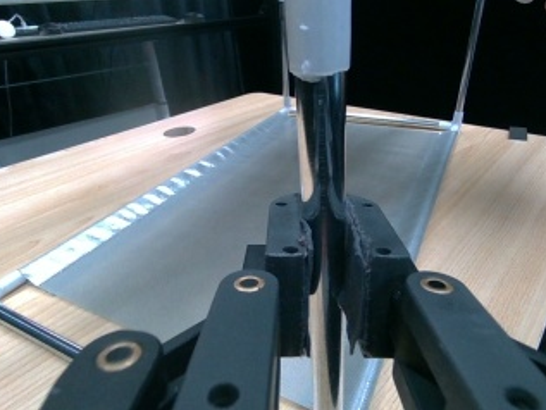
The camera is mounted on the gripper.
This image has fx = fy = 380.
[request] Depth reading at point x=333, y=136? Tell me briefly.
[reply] Roughly 0.085 meters from the viewpoint.
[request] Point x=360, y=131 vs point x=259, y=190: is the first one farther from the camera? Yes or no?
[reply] Yes.
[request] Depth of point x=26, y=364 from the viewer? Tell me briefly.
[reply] Point x=26, y=364 sits about 0.223 meters away.
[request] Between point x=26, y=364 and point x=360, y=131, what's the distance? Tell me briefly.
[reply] Roughly 0.462 meters.
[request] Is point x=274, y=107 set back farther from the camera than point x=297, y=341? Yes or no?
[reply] Yes.
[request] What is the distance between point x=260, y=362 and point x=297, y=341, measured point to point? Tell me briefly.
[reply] About 0.030 meters apart.
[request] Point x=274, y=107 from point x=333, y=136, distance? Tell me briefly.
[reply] 0.619 meters
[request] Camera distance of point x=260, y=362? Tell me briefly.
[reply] 0.054 meters.
